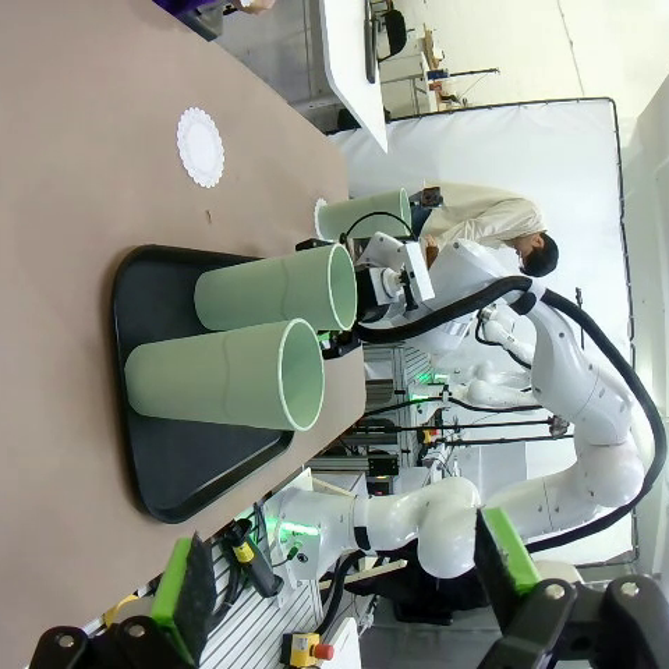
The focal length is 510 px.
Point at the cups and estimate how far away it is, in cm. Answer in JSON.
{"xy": [234, 378], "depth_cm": 36.1}
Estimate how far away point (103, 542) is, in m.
0.368
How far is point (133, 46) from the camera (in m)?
0.409
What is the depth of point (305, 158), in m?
0.911
